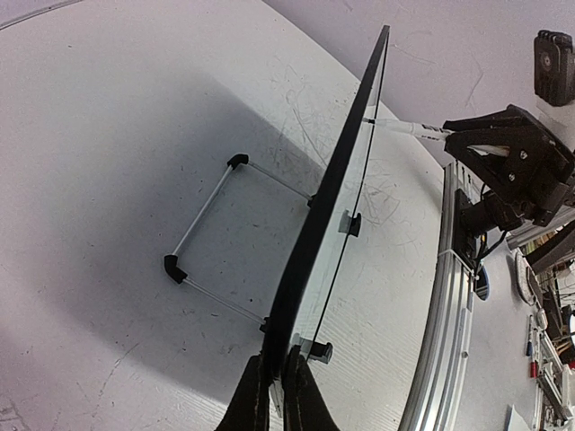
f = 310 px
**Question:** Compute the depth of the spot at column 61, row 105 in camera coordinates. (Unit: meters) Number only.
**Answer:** 0.25

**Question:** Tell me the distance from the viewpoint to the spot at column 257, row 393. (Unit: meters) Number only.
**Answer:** 0.07

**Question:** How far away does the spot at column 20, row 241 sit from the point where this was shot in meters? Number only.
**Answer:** 0.18

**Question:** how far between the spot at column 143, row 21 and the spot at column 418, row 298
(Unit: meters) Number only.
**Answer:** 0.57

